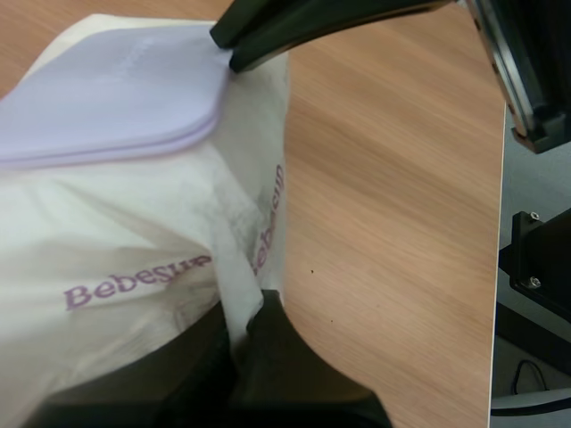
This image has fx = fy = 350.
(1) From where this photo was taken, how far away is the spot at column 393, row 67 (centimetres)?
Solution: 36.7 centimetres.
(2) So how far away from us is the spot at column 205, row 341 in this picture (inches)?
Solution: Looks like 3.1 inches.
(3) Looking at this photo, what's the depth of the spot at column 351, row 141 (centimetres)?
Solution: Estimated at 28.0 centimetres.
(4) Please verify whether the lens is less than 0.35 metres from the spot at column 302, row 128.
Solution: Yes.
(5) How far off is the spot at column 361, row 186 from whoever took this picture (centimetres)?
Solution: The camera is 25.7 centimetres from the spot at column 361, row 186.
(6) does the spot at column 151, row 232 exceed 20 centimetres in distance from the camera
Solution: No.
